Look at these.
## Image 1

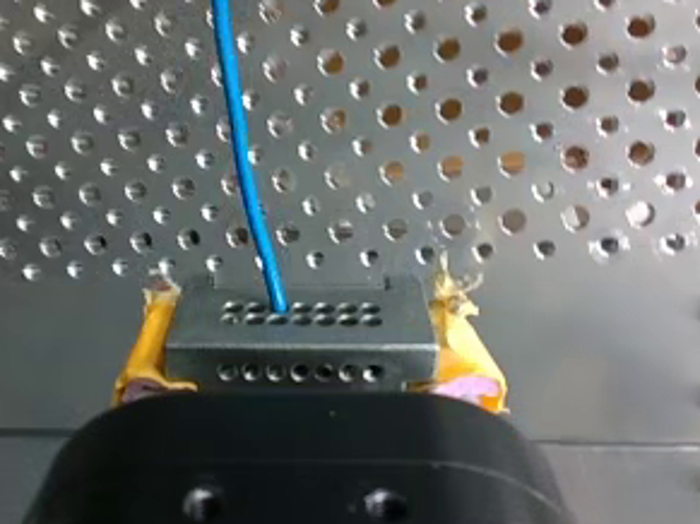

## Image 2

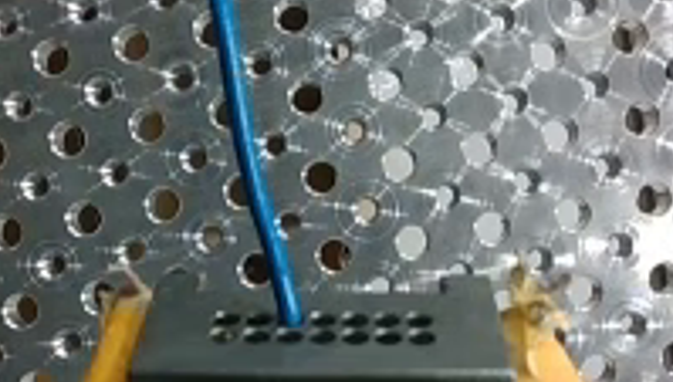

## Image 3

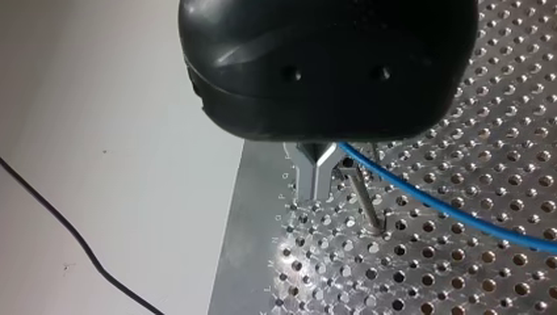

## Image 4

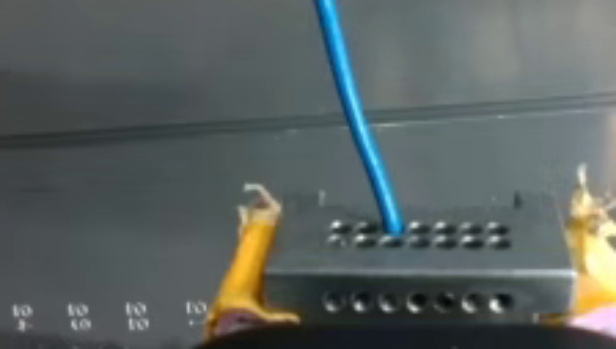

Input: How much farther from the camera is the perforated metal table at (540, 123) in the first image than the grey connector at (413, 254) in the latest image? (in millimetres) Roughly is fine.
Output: 138 millimetres
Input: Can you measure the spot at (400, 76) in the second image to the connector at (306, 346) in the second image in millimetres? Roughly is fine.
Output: 154 millimetres
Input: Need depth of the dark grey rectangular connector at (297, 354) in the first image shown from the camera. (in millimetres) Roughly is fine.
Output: 108 millimetres
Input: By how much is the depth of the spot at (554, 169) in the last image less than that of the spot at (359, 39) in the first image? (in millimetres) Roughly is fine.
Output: 47 millimetres
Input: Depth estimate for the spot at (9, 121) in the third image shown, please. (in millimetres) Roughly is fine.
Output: 1672 millimetres
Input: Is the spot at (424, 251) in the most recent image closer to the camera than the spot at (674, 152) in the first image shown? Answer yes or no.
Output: yes
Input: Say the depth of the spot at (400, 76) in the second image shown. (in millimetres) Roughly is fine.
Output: 256 millimetres
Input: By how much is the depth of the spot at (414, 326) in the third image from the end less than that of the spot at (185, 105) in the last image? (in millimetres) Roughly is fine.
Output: 123 millimetres
